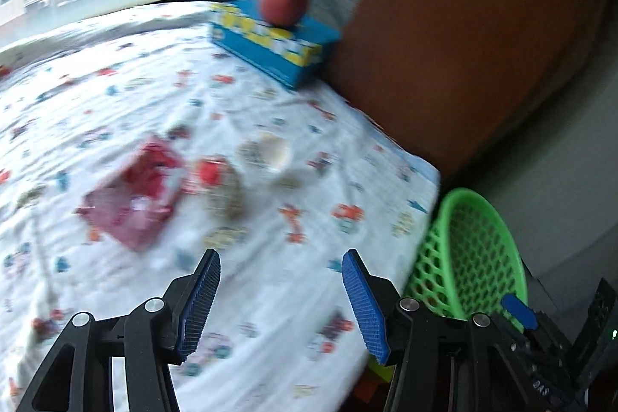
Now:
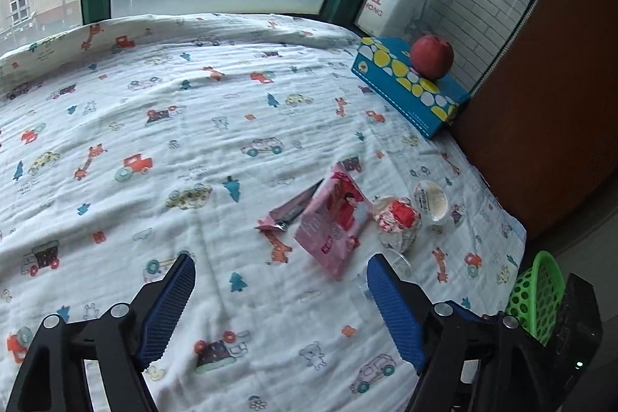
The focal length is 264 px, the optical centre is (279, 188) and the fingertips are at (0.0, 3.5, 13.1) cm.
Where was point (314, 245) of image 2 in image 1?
[105, 219]
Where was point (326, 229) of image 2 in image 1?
[122, 201]
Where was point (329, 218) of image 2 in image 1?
[130, 191]
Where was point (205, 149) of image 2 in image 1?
[46, 152]
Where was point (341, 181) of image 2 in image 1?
[150, 151]
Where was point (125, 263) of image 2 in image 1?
out of view
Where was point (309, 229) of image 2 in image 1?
[99, 204]
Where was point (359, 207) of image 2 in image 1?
[172, 174]
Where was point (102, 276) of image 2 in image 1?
out of view
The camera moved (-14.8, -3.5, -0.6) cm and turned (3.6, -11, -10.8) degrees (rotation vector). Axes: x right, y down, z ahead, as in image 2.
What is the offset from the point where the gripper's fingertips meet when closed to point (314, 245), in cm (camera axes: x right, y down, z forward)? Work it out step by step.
In image 1: (105, 219)
Lens distortion: too large to triangulate
Depth by eye ≈ 22.5 cm
Right of the camera ≈ 3.1 cm
Down from the camera ≈ 5.0 cm
From the fingertips = (right, down, depth) - fingertips = (3.1, 5.0, 22.5) - (0.0, 3.5, 13.1) = (3.1, 1.5, 9.4) cm
If I closed now, would that point be between the fingertips? no
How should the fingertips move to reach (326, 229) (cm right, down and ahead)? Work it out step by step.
In image 1: (122, 201)
Lens distortion: too large to triangulate
Depth by eye ≈ 24.1 cm
Right of the camera = (x - centre x) * depth / focal length = (326 - 279) * 24.1 / 264 = 4.3 cm
Down from the camera = (y - centre y) * depth / focal length = (229 - 188) * 24.1 / 264 = 3.7 cm
From the fingertips = (right, down, depth) - fingertips = (4.3, 3.7, 24.1) - (0.0, 3.5, 13.1) = (4.3, 0.2, 11.0) cm
If I closed now, would that point be between the fingertips? no
